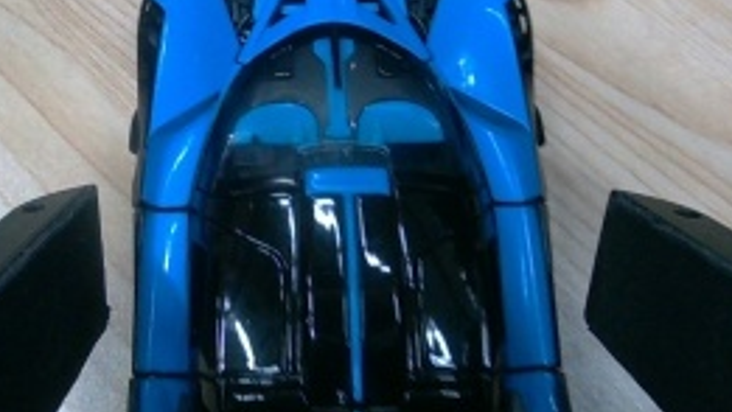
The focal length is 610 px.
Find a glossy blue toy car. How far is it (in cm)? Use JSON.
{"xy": [349, 396], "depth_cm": 7.3}
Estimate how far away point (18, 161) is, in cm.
12.2
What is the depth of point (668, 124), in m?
0.122
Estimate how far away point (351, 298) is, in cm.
7.5
